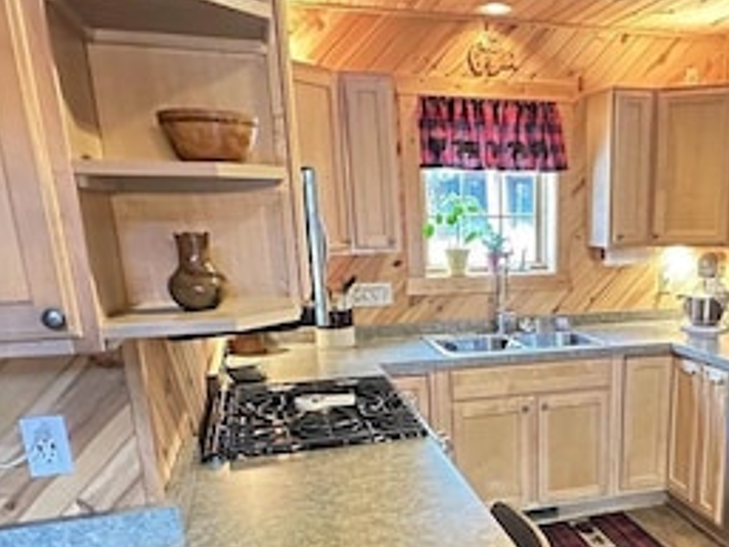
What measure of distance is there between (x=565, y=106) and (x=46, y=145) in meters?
3.38

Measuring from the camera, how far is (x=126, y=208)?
176 centimetres

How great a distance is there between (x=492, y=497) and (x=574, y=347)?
2.76ft

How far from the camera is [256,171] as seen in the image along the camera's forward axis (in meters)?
1.56

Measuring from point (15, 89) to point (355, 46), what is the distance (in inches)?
117

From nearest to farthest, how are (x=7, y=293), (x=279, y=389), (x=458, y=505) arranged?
(x=7, y=293)
(x=458, y=505)
(x=279, y=389)

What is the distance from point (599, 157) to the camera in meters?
3.98

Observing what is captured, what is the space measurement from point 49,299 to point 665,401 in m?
3.12

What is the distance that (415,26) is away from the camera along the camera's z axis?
13.4 ft

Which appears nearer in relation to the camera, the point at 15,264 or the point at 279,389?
the point at 15,264

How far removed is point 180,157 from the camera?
63.7 inches

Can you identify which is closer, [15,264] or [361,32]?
[15,264]

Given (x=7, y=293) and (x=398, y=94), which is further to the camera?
(x=398, y=94)

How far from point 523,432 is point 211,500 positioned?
2038 millimetres

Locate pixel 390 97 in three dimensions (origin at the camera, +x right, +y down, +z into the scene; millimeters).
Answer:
(174, -794, 3857)

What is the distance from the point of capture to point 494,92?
414 cm

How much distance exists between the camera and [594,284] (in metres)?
4.23

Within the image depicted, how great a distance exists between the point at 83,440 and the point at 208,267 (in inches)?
16.6

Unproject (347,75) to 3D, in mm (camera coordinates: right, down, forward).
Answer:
(-19, -870, 3814)

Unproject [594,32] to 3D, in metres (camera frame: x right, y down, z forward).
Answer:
(1.27, -1.26, 4.18)

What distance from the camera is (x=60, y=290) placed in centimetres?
129

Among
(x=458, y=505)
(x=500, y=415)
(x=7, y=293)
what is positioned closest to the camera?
(x=7, y=293)

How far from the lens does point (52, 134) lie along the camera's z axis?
1290mm
